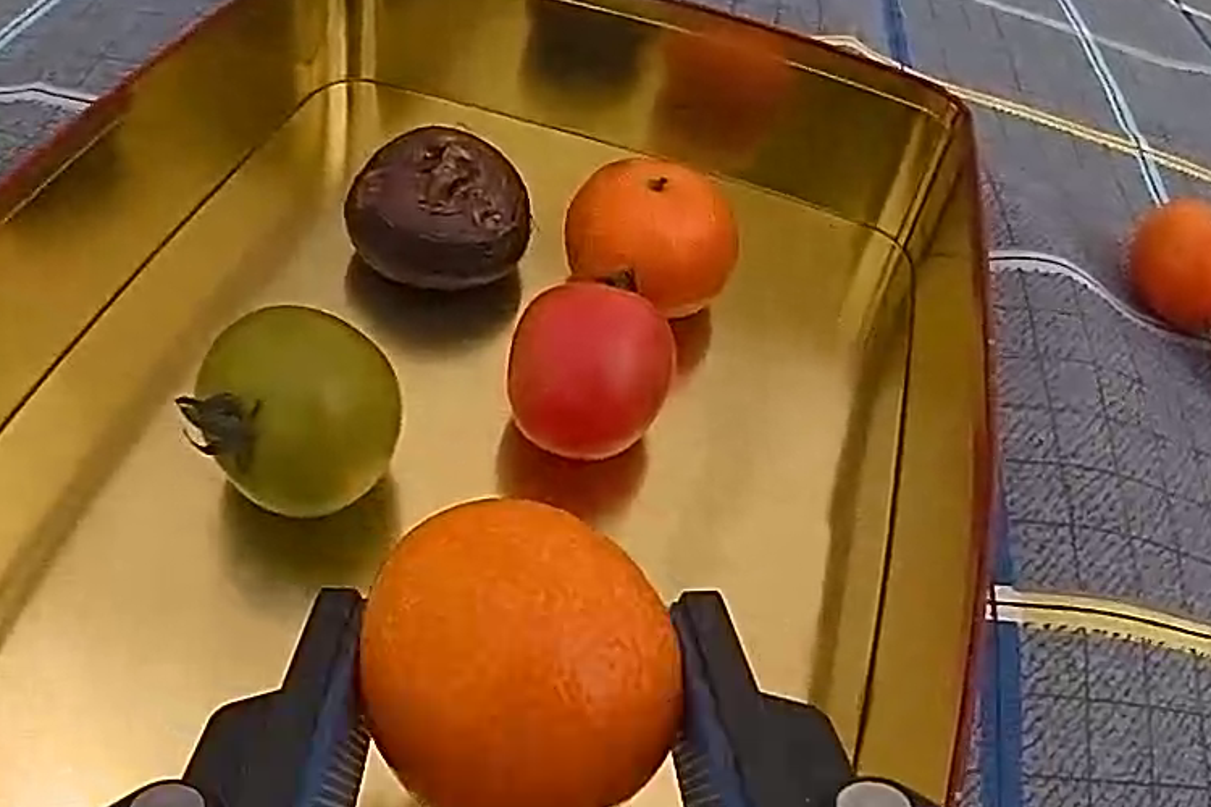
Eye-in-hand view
If the photo were mistakenly rotated 180 degrees and then flipped left-to-right, which side of centre would the gold tin tray at (12, 433) be on, right or left? Format: JSON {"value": "left"}
If the image were flipped horizontally, which would be further left, the green tomato at (304, 407) or the red tomato at (588, 368)? Format: JSON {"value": "the red tomato"}
Suppose you stand behind the camera facing the same way. Which shoulder, left or right, is the gold tin tray at (12, 433) closer to? Format: JSON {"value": "left"}
